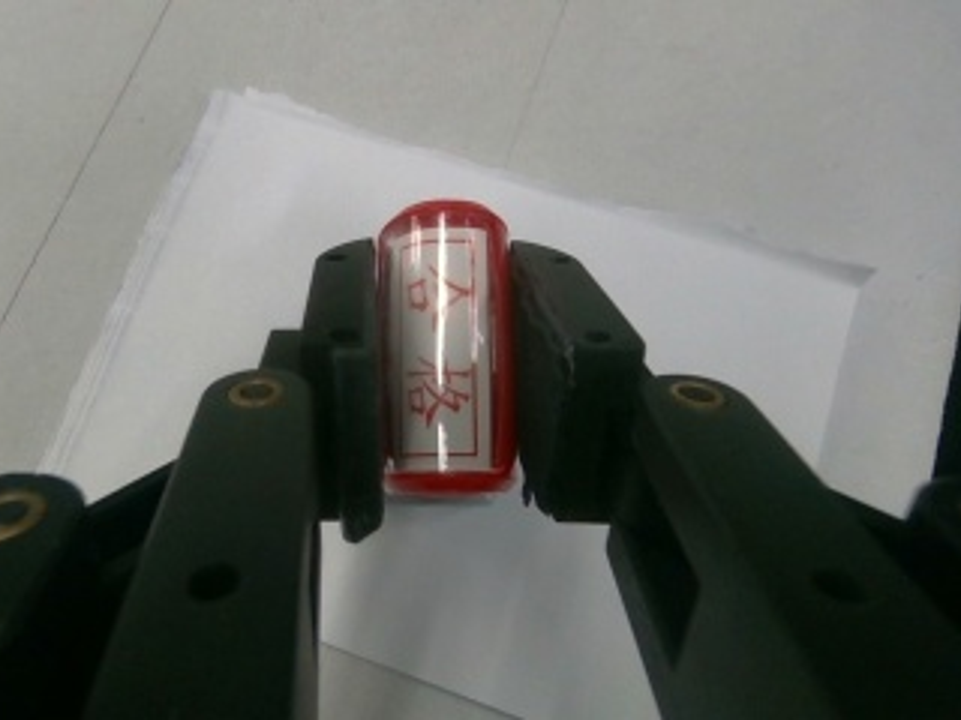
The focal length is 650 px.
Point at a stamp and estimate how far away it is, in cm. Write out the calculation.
Pixel: (445, 358)
Opposite edges: (441, 202), (452, 496)
Apparent span = sqrt((452 - 441)^2 + (496 - 202)^2) = 294 px
Physical span: about 4.7 cm
Distance from the camera = focal length * physical span / apparent span = 650 * 4.7 / 294 = 10.4 cm
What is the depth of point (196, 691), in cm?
4.5
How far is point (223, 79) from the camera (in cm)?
15.5
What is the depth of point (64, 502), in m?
0.064
